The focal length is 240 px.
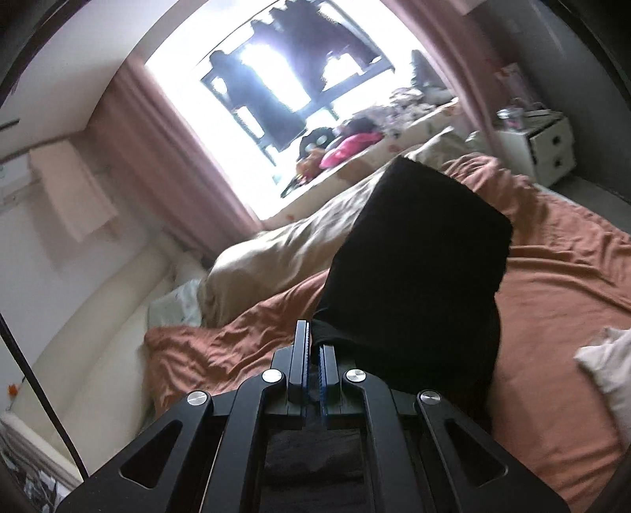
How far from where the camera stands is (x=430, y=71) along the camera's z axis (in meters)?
1.18

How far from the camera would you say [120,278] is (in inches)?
43.28

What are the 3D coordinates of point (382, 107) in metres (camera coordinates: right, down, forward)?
(0.449, -1.010, 1.269)

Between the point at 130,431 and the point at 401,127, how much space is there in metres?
2.12

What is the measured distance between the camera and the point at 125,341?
36.10 inches

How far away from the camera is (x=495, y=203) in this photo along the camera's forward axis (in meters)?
0.49

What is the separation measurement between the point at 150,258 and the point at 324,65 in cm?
178.6

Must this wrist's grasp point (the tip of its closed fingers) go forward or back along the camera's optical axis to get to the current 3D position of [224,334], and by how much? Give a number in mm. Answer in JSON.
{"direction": "forward", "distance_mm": 733}

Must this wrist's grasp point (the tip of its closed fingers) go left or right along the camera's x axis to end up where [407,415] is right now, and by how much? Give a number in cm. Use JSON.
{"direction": "right", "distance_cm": 3.0}

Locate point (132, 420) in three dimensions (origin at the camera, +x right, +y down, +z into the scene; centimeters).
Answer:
(-78.9, 67.1, 71.0)

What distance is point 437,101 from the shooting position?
1.23 m

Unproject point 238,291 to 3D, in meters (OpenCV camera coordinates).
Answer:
(-0.315, 0.101, 1.030)

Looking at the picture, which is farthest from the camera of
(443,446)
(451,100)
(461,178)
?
(451,100)

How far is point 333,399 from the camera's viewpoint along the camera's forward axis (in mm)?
75

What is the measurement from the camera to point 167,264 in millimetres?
1452

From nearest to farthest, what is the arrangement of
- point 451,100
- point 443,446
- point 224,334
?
point 443,446, point 224,334, point 451,100

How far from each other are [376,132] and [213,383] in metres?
1.57

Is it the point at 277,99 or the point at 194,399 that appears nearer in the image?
the point at 194,399

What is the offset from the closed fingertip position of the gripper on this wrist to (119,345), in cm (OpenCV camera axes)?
(-92.7, 33.9, 75.2)

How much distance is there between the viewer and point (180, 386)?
75.8 centimetres

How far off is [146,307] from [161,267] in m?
0.35

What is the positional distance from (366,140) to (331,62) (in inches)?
27.09

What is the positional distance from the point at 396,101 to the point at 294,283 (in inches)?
51.74

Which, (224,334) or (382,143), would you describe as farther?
(382,143)

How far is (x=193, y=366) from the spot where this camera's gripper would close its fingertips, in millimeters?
867

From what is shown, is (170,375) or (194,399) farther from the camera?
(170,375)

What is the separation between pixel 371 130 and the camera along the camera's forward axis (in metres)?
1.38
